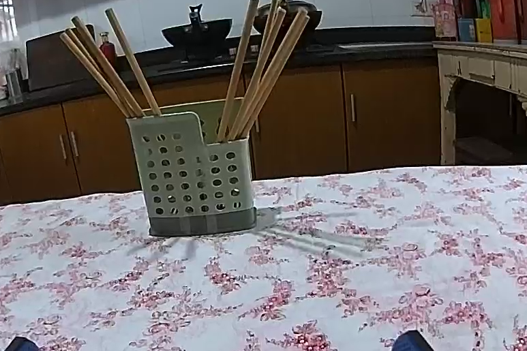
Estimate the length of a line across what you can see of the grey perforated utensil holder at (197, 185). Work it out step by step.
Physical size ≈ 12.9 cm
Edge pixels: (139, 178), (249, 161)
Size in pixels = sqrt((249 - 139)^2 + (178 - 161)^2) = 111 px
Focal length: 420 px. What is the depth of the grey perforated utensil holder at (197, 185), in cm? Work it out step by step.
Depth = focal length * physical size / size in pixels = 420 * 12.9 / 111 = 48.8 cm
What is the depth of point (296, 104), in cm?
159.0
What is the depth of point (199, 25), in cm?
162.1
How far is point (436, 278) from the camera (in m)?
0.345
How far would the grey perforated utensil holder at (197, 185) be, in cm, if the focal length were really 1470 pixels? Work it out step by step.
Depth = focal length * physical size / size in pixels = 1470 * 12.9 / 111 = 170.8 cm
